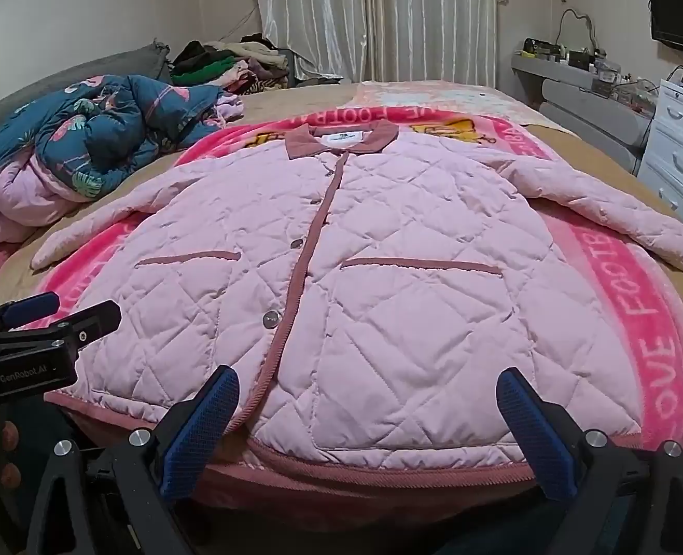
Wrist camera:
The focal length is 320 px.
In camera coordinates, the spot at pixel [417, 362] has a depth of 6.2 inches.
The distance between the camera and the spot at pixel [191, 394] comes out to 6.6 inches.
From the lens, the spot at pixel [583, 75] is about 53.8 inches away.
